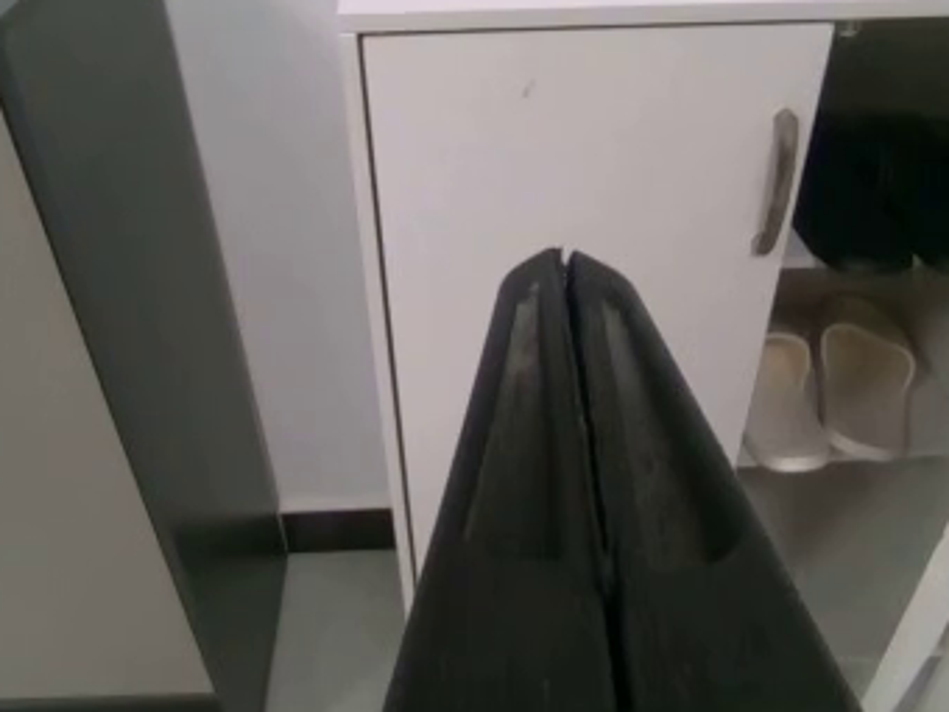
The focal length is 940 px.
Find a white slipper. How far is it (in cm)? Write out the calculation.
Position in the image: (869, 361)
Edge pixels: (822, 378), (914, 378)
Size in the image = 914 - 822 = 92 px
Actual size: about 8.3 cm
Depth = focal length * actual size / size in the image = 940 * 8.3 / 92 = 84.8 cm
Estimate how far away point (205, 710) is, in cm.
88.2
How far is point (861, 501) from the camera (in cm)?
95.3
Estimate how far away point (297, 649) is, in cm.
105.6
